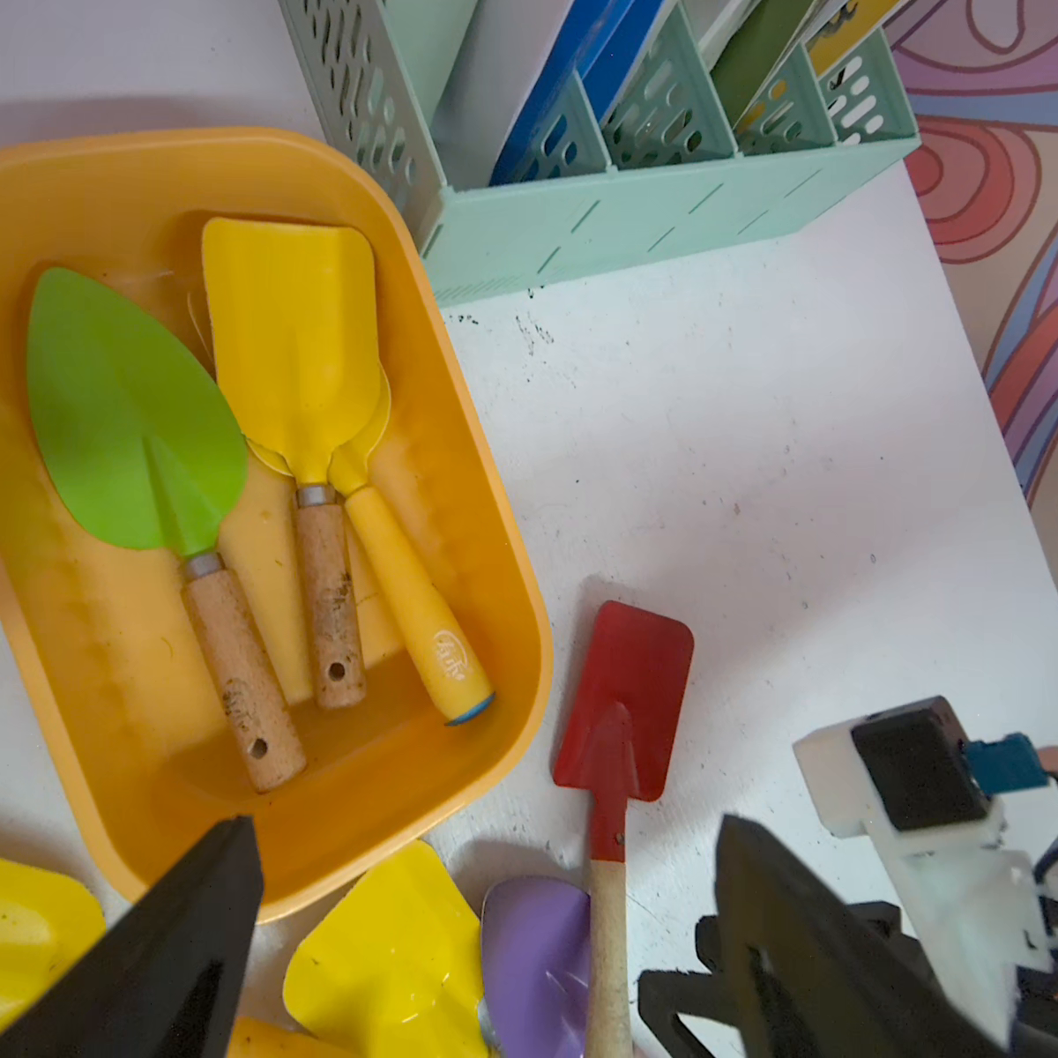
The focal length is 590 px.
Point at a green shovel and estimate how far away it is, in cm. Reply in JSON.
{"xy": [141, 443], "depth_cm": 22.9}
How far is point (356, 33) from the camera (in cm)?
24.5
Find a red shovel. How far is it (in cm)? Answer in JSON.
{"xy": [617, 743], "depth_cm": 30.7}
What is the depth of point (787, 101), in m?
0.332
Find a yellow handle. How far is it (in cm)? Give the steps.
Position in the image: (435, 641)
Edges: (358, 490), (473, 715)
Apparent size = √((473 − 358)² + (715 − 490)²) = 253 px
Actual size ≈ 10.0 cm
Distance = focal length × actual size / apparent size = 590 × 10.0 / 253 = 23.3 cm
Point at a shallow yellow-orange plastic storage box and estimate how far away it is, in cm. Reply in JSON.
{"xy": [106, 204], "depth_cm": 21.3}
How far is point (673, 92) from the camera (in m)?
0.304
